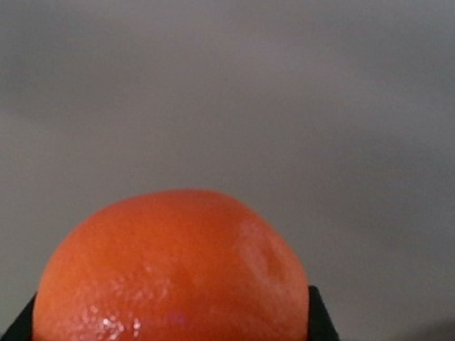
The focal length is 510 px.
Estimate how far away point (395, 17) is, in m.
0.301
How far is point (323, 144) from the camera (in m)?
0.340
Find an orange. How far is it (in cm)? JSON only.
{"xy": [172, 302], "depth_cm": 10.9}
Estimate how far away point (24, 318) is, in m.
0.133
